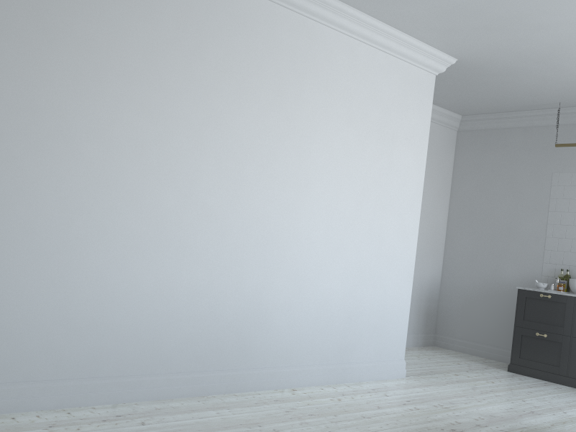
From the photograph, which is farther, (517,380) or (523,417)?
(517,380)

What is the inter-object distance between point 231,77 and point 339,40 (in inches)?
50.5

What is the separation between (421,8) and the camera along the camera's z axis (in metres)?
5.44

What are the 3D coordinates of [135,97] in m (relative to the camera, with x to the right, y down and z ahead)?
(-1.05, -0.82, 4.40)

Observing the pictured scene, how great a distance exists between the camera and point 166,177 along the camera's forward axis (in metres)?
4.59

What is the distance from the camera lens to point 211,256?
488 centimetres

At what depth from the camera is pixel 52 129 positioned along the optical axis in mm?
4024

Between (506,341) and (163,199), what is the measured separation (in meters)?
5.70

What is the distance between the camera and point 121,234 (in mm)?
4370

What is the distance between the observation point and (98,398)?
169 inches

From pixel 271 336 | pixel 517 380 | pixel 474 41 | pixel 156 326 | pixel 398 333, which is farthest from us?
pixel 517 380

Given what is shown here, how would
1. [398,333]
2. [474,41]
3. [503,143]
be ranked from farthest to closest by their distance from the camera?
[503,143] > [398,333] > [474,41]

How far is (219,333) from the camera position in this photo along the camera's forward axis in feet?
16.3

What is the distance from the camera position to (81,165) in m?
4.16

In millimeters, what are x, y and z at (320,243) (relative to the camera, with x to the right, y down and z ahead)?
(287, 243, 5668)

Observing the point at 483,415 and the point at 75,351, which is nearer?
the point at 75,351

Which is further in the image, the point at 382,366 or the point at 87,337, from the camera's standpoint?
the point at 382,366

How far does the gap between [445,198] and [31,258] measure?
260 inches

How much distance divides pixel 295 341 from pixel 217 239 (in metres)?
1.24

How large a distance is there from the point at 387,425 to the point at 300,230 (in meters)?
1.76

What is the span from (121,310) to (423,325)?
5.67 meters

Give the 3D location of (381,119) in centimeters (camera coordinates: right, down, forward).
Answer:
(90, -93, 614)

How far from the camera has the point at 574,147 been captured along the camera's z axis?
8.08 metres
